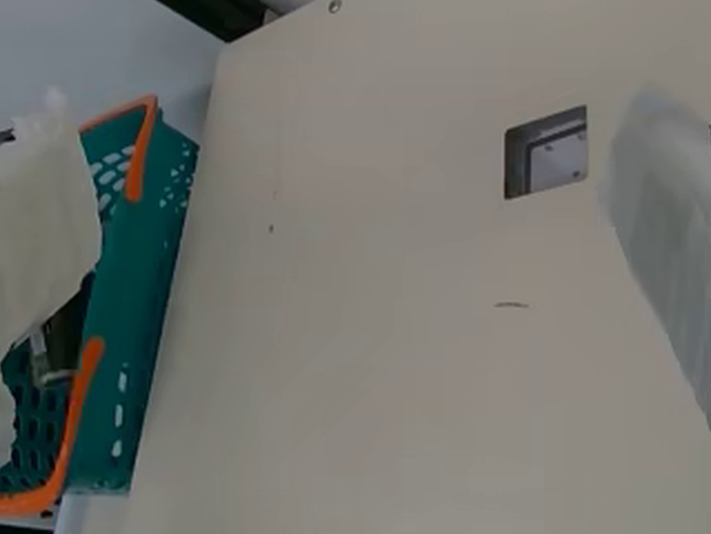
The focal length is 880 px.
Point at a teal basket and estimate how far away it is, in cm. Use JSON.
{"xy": [78, 439], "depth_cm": 69.1}
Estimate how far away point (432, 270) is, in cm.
57.7
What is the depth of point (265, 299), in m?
0.685
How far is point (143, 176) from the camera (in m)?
0.796
